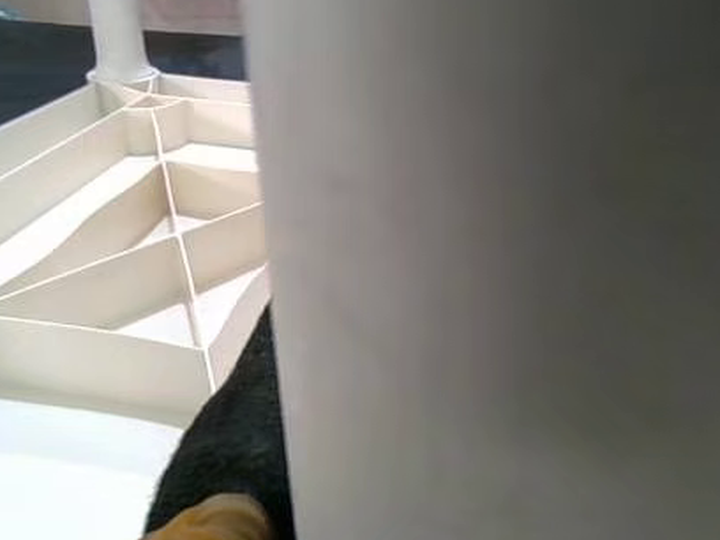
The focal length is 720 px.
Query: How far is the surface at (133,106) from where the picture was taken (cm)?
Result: About 52.7 cm.
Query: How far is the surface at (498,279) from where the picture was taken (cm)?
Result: About 5.4 cm.
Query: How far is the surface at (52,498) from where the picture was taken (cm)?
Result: About 24.8 cm.
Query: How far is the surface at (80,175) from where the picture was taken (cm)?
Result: About 46.2 cm.
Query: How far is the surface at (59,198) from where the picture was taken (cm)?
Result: About 44.4 cm.
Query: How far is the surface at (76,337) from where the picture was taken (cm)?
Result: About 28.9 cm.
